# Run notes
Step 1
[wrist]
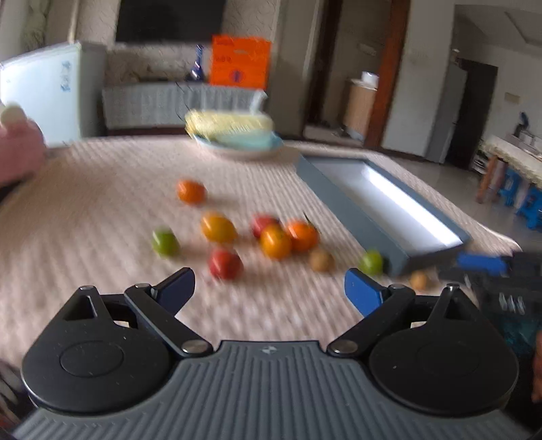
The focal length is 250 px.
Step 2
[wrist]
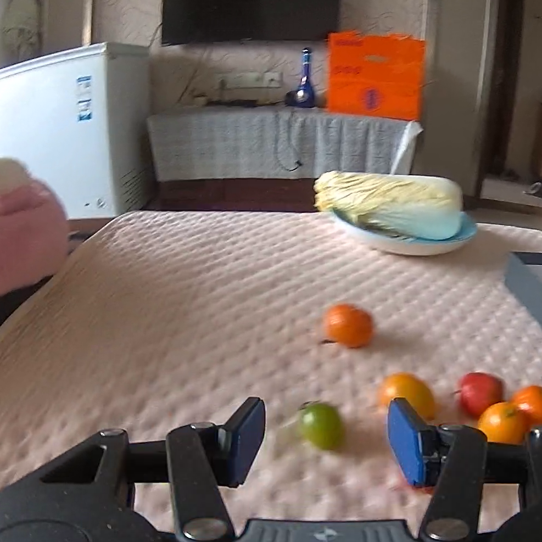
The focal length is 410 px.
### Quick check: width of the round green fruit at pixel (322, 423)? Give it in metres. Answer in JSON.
{"value_m": 0.028}

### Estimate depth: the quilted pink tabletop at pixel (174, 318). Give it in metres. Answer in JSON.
{"value_m": 0.359}

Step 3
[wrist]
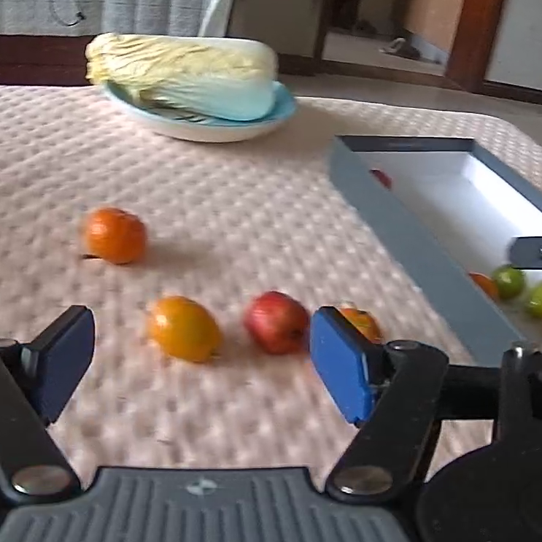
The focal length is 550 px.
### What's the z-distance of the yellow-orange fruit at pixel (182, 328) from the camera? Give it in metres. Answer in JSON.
{"value_m": 0.279}

